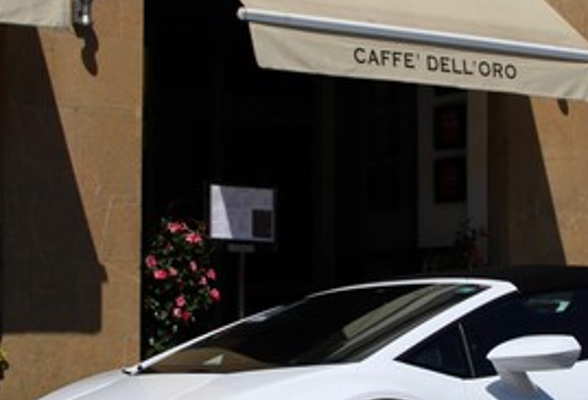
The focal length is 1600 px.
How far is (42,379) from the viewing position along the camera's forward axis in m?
10.2

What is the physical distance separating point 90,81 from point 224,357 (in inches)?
150

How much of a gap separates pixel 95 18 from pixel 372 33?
1.88 m

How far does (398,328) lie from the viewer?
22.1ft

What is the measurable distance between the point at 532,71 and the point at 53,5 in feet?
10.9

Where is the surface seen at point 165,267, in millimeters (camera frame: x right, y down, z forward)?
(-884, 467, 11092)

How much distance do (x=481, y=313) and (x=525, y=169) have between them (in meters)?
5.70

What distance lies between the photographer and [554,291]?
23.5ft

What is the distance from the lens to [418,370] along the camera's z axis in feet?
21.2

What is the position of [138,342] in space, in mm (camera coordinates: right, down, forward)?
(-1006, 926, 10494)

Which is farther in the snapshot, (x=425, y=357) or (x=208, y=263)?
(x=208, y=263)

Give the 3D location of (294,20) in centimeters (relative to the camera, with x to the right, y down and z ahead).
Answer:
(0, -109, 973)

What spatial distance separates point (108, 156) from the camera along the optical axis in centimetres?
1053

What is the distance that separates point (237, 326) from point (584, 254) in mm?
5478

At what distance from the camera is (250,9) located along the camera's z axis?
9.65 metres

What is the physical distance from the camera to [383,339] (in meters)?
6.65

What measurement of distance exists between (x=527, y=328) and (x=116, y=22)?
4644 millimetres

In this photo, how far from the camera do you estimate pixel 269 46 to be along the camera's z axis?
9651mm

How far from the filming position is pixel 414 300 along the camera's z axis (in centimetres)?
713
